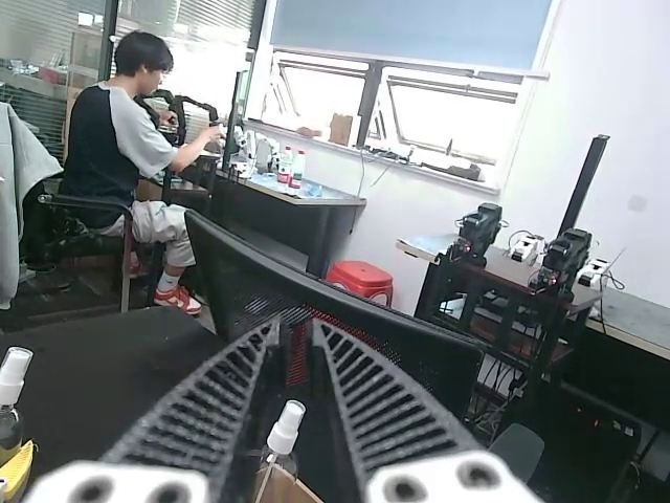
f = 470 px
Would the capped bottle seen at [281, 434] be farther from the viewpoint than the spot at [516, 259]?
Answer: No
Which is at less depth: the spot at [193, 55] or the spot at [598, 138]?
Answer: The spot at [598, 138]
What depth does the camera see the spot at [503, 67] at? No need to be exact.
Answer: 1.9m
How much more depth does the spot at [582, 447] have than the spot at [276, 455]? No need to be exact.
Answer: 0.9m
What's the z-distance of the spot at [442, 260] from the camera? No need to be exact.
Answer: 1.2m
